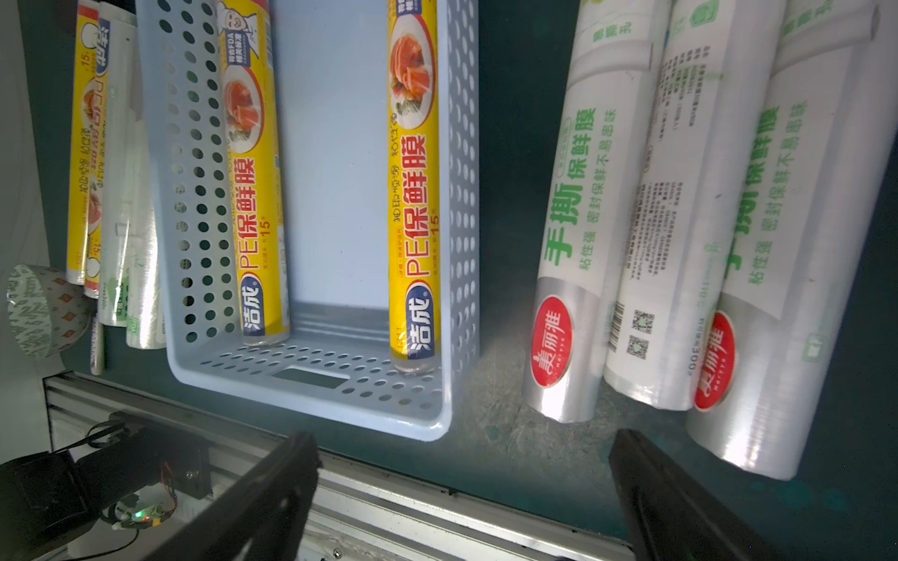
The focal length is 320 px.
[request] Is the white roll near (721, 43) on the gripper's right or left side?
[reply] right
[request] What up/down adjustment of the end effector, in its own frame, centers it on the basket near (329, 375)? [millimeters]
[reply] 83 mm down
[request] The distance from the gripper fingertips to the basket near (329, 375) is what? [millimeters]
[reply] 176 mm
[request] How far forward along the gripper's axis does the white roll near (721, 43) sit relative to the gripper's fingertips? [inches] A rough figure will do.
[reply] 4 in
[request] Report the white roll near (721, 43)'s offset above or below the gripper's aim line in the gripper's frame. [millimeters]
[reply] 113 mm up
